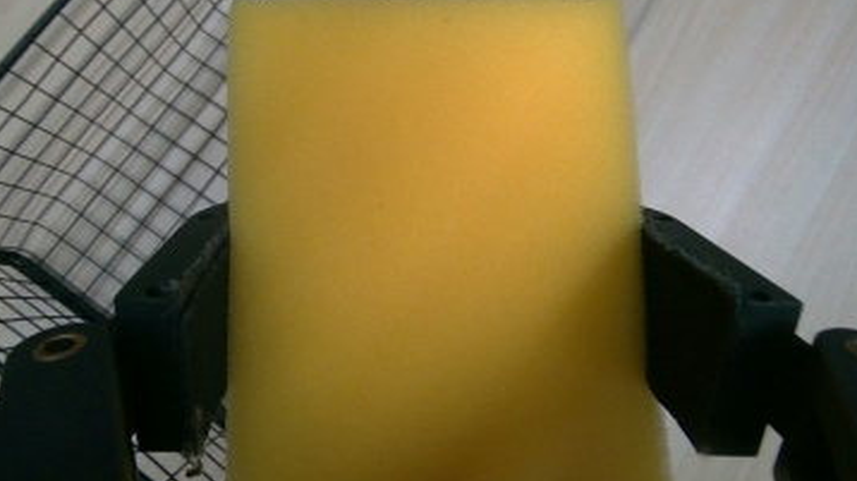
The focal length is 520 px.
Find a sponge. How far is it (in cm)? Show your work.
Pixel: (429, 235)
Endpoints: (231, 239), (640, 239)
Size in the image = 640 − 231 = 409 px
Actual size ≈ 6.4 cm
Distance from the camera = focal length × actual size ÷ size in the image = 520 × 6.4 ÷ 409 = 8.1 cm
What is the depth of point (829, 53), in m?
0.25
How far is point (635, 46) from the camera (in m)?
0.25
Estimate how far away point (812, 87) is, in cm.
24.8
